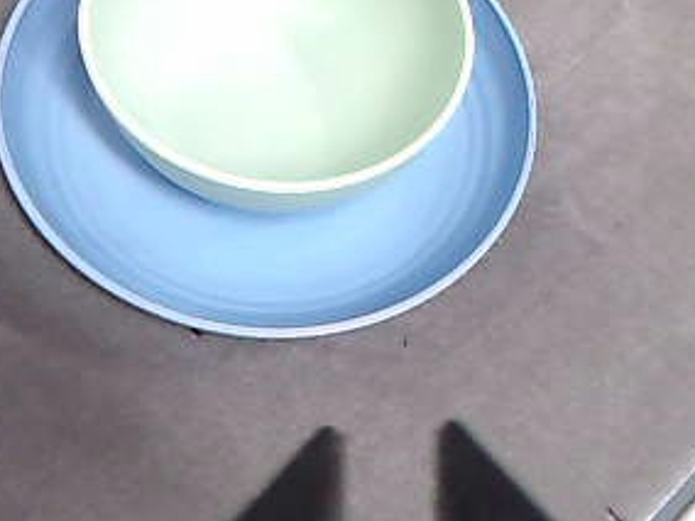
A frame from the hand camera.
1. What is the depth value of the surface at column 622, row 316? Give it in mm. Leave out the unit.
411
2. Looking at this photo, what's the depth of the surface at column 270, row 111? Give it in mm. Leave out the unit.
432
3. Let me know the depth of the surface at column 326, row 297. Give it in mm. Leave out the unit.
394
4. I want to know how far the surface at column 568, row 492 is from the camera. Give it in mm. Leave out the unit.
380
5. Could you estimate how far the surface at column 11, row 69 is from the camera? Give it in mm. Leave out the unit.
405
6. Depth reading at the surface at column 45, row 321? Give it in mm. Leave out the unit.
390
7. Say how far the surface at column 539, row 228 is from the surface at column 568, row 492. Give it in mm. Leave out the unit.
102
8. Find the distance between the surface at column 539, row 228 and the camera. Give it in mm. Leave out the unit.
425
